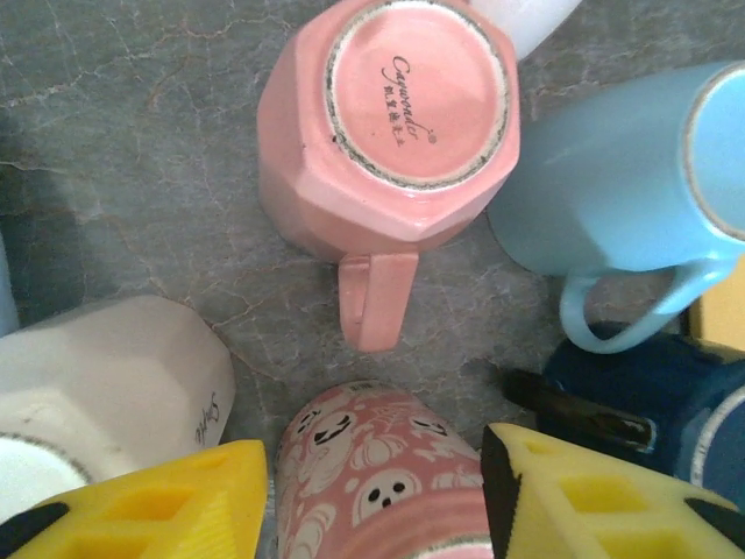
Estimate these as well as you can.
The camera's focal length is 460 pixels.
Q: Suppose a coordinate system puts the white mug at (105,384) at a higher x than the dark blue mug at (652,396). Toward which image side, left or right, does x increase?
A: Left.
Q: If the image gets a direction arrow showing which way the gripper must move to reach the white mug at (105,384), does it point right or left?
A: Left.
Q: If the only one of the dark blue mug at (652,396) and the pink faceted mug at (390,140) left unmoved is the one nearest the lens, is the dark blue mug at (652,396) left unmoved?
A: No.
